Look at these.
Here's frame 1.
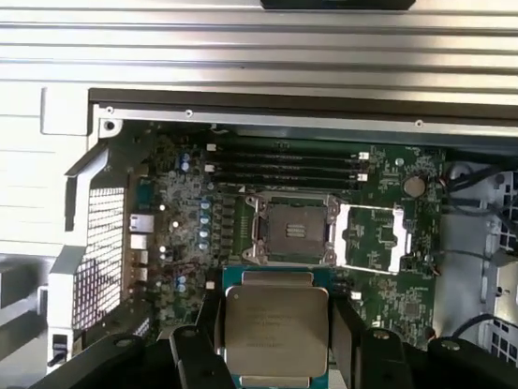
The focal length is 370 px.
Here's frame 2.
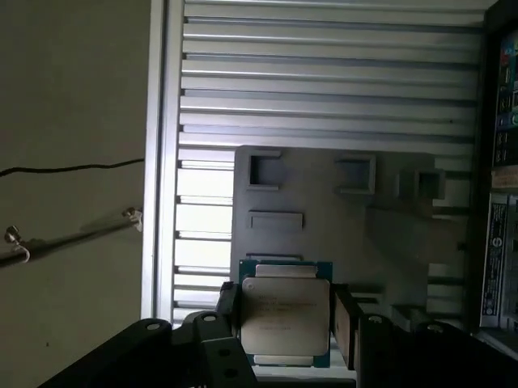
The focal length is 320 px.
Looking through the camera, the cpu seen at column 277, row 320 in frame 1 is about 15.6 cm away.
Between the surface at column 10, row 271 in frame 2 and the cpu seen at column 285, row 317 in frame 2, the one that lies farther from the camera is the surface at column 10, row 271 in frame 2.
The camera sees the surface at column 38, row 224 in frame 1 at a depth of 40.8 cm.
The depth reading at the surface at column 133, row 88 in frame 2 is 116.9 cm.
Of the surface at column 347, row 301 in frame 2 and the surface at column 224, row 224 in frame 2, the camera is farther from the surface at column 224, row 224 in frame 2.
